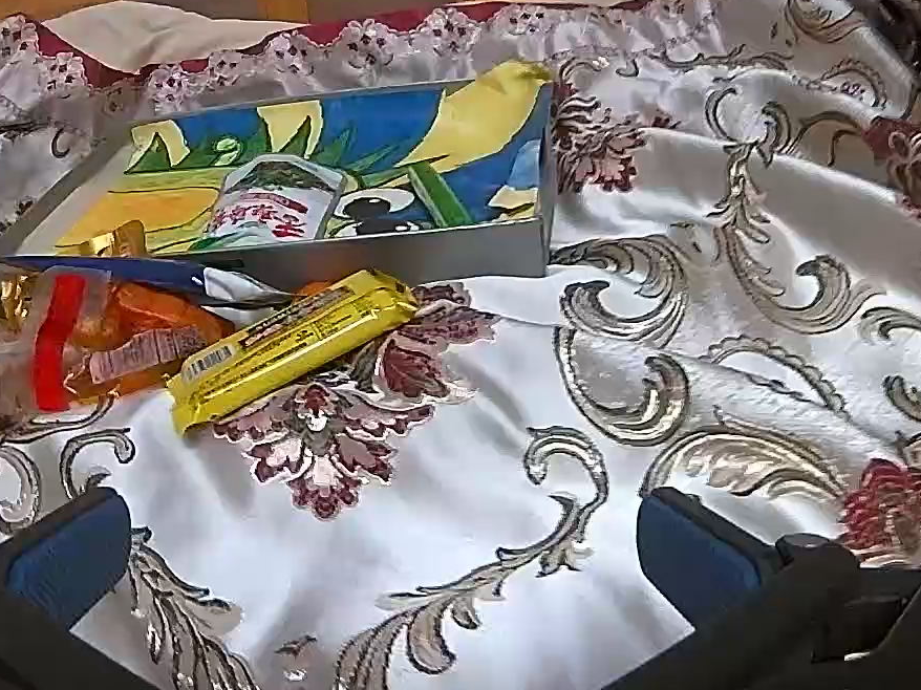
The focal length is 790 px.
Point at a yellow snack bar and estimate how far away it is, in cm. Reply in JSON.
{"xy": [365, 304], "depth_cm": 32.5}
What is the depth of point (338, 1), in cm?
72.0
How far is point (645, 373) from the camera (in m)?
0.285
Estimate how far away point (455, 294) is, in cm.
35.9
